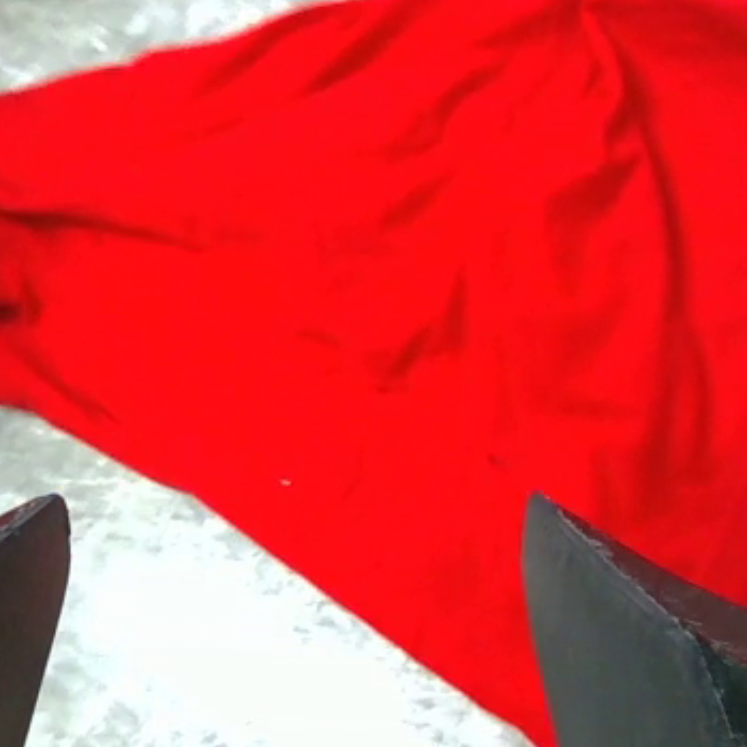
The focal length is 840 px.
Relative to my fingers, the red cloth near (529, 219) is on my right.
From where the picture was taken, the red cloth near (529, 219) is about 0.35 m away.
